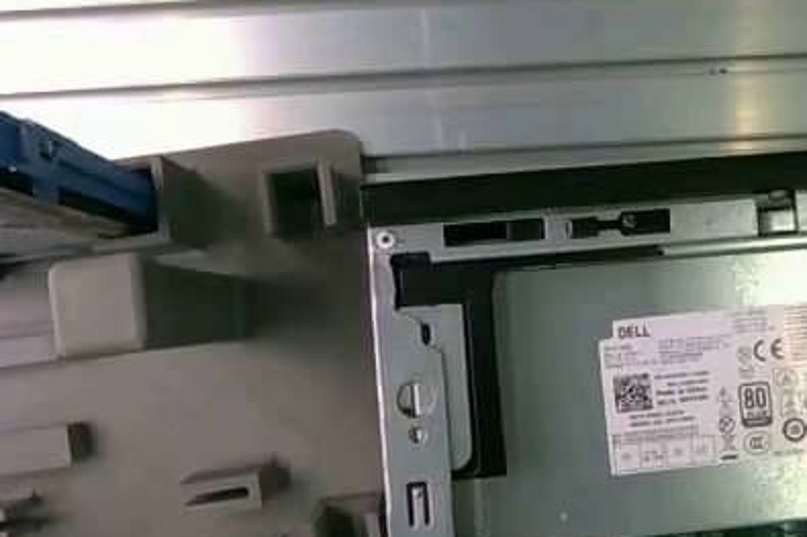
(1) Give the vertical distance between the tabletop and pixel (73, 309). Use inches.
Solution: approx. 5.7 in
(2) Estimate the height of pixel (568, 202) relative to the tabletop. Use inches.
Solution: approx. 6.6 in
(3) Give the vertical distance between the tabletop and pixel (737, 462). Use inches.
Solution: approx. 6.2 in
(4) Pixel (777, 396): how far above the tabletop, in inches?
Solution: approx. 6.2 in
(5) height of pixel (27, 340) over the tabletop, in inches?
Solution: approx. 0.6 in
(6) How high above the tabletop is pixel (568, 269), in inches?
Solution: approx. 6.3 in
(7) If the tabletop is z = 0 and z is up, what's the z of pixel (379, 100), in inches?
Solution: approx. 0.0 in
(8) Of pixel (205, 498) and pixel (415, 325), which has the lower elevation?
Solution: pixel (205, 498)
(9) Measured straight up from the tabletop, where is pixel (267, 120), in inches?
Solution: approx. 0.0 in
